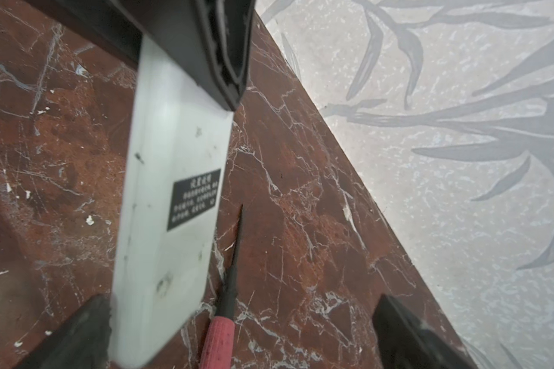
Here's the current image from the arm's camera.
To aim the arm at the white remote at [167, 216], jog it 23 mm to the left and 21 mm up.
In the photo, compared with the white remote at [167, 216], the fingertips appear lower.
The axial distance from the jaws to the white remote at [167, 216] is 17 mm.
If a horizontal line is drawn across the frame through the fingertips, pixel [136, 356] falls below it.
